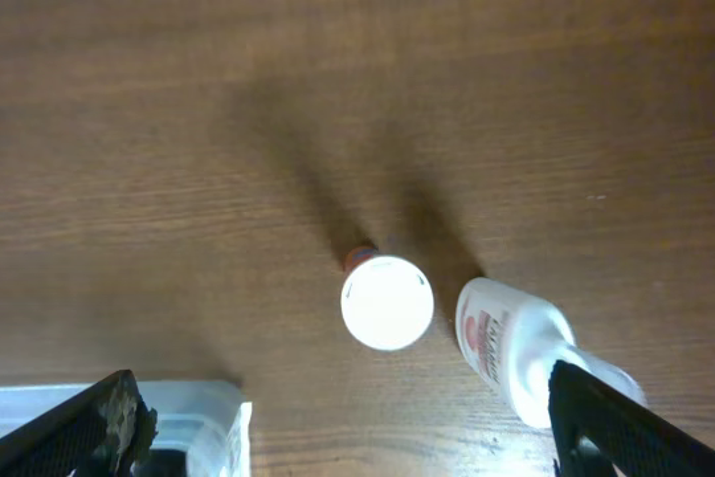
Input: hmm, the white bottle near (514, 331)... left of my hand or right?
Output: Right.
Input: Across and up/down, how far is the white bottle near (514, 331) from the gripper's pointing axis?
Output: Right by 8.8cm / down by 5.4cm.
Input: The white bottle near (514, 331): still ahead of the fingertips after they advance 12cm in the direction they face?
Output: No.
